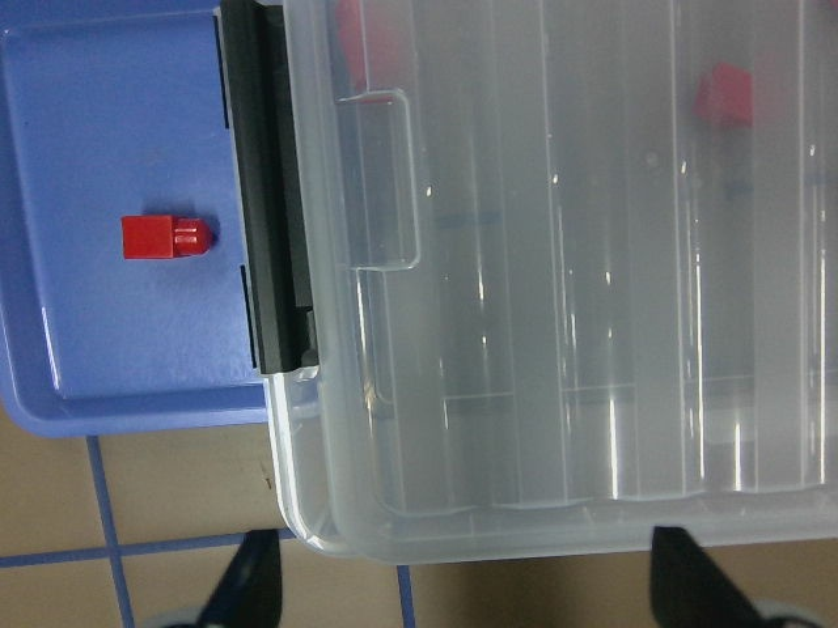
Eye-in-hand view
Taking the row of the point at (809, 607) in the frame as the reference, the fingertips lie above it.
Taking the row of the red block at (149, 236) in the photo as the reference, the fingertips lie below it.
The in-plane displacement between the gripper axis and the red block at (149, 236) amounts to 21.1 centimeters left and 8.6 centimeters up.
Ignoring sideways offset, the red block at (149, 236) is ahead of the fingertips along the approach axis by 29.0 centimeters.
